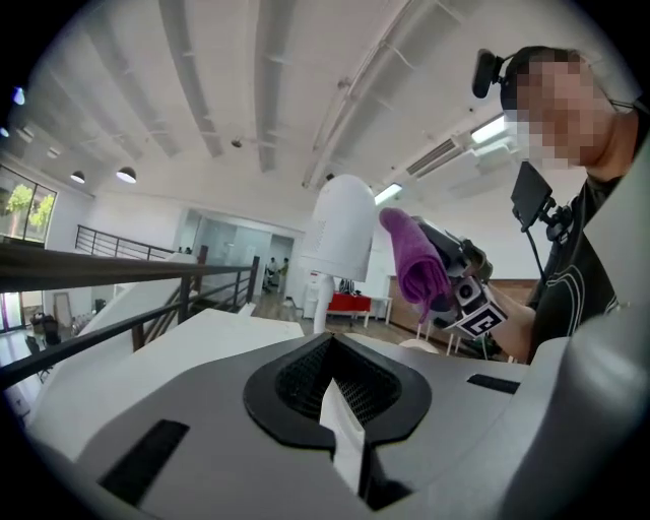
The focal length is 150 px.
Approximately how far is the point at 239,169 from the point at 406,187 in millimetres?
4678

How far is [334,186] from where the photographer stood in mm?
149

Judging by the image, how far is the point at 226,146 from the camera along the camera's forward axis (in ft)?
10.096

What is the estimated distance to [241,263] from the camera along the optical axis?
524.2 cm

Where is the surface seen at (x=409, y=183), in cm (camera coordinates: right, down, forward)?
(171.2, -164.7, 296.6)

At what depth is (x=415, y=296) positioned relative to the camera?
0.484 feet

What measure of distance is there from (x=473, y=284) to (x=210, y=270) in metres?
1.507

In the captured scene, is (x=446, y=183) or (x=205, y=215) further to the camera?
(x=205, y=215)

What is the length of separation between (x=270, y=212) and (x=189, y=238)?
3.407 metres

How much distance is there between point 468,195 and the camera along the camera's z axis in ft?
8.268

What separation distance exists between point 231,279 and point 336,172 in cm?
446.3

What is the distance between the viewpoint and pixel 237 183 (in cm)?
387.0

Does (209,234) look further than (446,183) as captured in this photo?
Yes

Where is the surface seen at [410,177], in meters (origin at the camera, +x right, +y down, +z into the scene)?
(1.636, -1.680, 2.762)

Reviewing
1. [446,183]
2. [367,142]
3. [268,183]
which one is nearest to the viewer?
[446,183]

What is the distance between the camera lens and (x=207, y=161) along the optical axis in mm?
3567

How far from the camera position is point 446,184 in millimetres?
2104
